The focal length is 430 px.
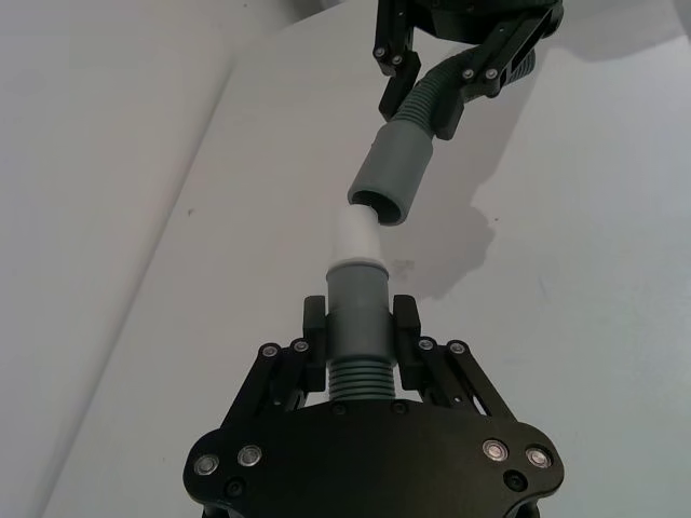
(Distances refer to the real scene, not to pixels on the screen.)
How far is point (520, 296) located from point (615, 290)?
0.163 feet

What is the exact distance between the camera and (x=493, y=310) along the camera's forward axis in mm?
260

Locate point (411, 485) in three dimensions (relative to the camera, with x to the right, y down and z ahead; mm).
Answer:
(16, 52, 98)

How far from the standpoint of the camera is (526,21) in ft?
0.64

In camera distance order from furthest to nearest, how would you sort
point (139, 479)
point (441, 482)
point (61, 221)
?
point (61, 221)
point (139, 479)
point (441, 482)

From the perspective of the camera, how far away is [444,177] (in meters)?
0.34

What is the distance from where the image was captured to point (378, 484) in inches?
3.87

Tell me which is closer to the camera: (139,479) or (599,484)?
(599,484)

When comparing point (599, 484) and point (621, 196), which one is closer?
point (599, 484)

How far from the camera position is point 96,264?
17.61 inches

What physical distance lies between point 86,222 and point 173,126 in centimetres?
20.7

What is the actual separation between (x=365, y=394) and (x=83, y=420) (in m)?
0.36

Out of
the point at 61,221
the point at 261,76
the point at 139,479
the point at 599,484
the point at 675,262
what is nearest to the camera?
the point at 599,484

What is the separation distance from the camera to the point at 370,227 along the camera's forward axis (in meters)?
0.18

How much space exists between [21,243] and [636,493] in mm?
475

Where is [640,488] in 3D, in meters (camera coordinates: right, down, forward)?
(0.129, 0.099, 0.183)

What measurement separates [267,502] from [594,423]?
6.98 inches

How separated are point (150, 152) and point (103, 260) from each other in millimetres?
169

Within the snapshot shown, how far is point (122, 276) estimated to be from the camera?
0.47 m

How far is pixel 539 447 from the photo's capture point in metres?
0.11

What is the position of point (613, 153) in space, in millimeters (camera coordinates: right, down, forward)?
(180, -71, 280)

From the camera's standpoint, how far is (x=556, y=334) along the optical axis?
235mm

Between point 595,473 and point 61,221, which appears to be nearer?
point 595,473
